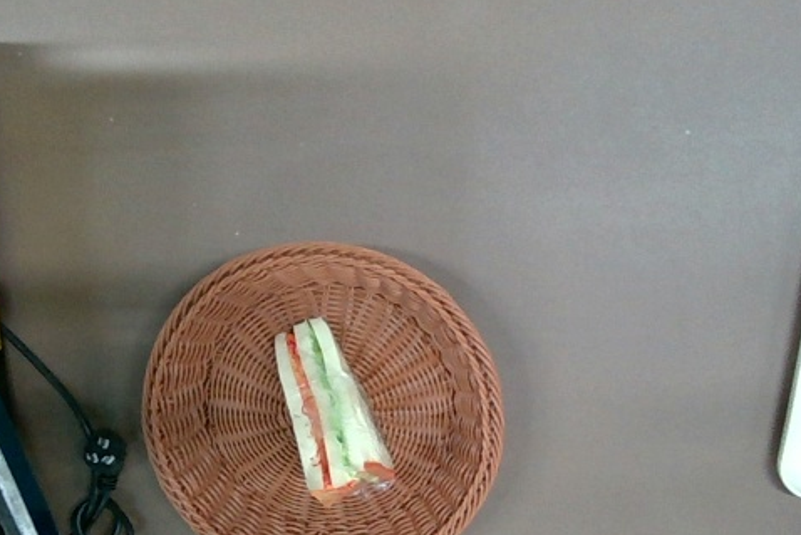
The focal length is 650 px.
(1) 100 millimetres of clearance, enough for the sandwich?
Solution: yes
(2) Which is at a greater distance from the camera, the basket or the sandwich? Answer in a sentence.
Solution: It's the basket.
